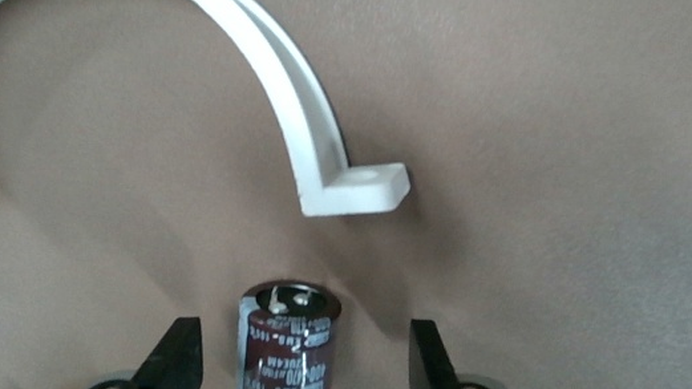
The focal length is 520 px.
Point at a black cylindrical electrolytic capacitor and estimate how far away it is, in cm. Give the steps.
Pixel: (284, 372)
Edge pixels: (238, 370), (329, 376)
Size in pixels = √((329 - 238)² + (376 - 370)²) = 91 px
True size ≈ 2.7 cm
Depth = focal length × true size / size in pixels = 520 × 2.7 / 91 = 15.4 cm
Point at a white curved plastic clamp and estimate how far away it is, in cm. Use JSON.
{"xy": [307, 128], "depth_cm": 13.3}
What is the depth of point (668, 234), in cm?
14.6
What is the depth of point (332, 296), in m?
0.16
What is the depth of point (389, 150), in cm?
15.6
